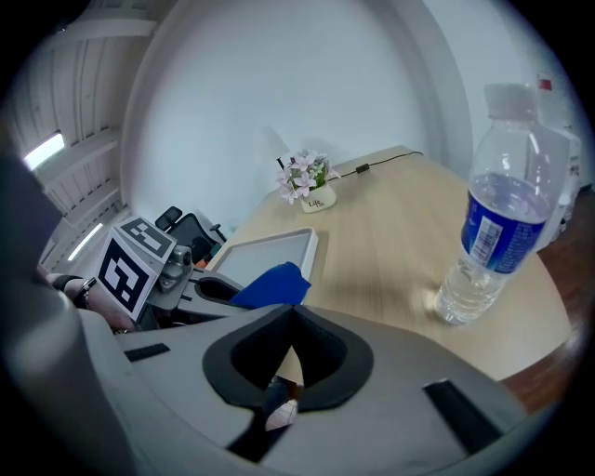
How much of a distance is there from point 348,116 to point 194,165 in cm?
140.1

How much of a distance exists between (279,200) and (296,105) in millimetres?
604

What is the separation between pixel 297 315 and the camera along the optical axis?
0.091 metres

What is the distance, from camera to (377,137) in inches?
25.35

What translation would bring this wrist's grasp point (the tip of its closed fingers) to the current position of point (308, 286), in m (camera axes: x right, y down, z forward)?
(0.024, 0.010, 0.059)

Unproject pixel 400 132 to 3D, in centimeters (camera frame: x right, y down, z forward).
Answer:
(60.7, -59.2, 58.0)

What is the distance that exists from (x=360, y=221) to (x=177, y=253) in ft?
1.206

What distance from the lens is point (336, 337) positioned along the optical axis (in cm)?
6.1

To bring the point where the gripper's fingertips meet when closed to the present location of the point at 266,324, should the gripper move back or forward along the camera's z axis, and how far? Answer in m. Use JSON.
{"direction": "back", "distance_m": 0.035}

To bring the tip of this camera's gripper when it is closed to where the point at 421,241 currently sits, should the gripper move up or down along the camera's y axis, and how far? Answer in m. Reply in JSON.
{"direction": "up", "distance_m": 0.043}

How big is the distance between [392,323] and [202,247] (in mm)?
1821

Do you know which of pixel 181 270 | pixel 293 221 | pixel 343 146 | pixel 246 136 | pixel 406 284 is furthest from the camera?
pixel 246 136

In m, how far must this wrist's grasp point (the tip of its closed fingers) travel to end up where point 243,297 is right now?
0.082

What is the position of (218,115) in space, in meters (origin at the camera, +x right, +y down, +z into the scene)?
(-0.589, -0.928, 0.806)

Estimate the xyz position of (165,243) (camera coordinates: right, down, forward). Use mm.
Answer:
(-149, 9, 128)

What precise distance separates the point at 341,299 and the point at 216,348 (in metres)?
0.208

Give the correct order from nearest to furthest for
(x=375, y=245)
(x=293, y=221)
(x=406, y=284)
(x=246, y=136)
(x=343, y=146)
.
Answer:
(x=406, y=284) → (x=375, y=245) → (x=293, y=221) → (x=343, y=146) → (x=246, y=136)

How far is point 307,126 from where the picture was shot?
735mm

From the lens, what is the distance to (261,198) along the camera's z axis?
118.3 centimetres

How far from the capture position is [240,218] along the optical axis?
4.624 ft

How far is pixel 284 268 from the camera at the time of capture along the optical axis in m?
0.170

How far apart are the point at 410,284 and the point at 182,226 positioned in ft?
6.301

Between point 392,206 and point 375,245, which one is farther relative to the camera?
point 392,206

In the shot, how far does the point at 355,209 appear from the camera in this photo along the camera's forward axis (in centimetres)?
38.3

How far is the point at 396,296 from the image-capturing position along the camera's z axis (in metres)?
0.171

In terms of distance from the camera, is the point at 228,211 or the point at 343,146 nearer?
the point at 343,146

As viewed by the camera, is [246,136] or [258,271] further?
[246,136]
